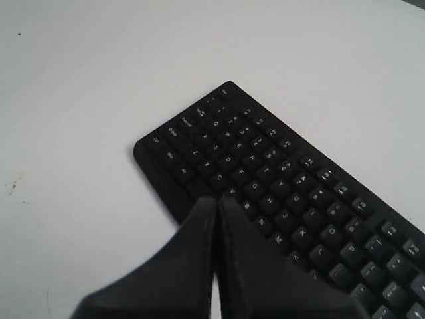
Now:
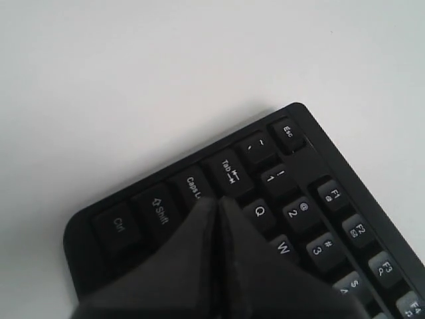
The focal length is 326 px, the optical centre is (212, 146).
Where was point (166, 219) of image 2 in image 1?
[175, 134]
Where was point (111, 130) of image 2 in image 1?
[144, 113]
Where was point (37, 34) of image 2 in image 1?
[102, 82]
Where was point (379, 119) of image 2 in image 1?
[275, 84]
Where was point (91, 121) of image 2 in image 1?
[135, 111]
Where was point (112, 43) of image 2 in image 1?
[138, 78]
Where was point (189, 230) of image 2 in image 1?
on the gripper
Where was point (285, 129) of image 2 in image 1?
[223, 91]
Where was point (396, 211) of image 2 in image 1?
[286, 119]
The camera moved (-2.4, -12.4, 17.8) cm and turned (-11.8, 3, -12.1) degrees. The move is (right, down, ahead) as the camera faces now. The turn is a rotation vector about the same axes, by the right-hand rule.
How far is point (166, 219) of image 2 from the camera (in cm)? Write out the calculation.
In image 1: (175, 134)
Lens distortion: small
Without the rotation = (175, 134) rotated by (11.8, -3, 12.1) degrees = (167, 56)
Disparity in y = 56 − 219 = -163 px
Pixels from centre = 56 − 146 = -90 px
Depth = (focal length × move down − pixels from centre × move ahead) ÷ disparity = (326 × (-12.4) − (-90) × 17.8) ÷ (-163) = (-4042.4 − (-1602)) ÷ (-163) = -2440.4 ÷ (-163) = 15.0 cm
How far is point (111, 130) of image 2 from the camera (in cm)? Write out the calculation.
In image 1: (144, 113)
Lens distortion: small
Without the rotation = (144, 113) rotated by (11.8, -3, 12.1) degrees = (139, 26)
Disparity in y = 26 − 130 = -104 px
Pixels from centre = 26 − 146 = -120 px
Depth = (focal length × move down − pixels from centre × move ahead) ÷ disparity = (326 × (-12.4) − (-120) × 17.8) ÷ (-104) = (-4042.4 − (-2136)) ÷ (-104) = -1906.4 ÷ (-104) = 18.3 cm
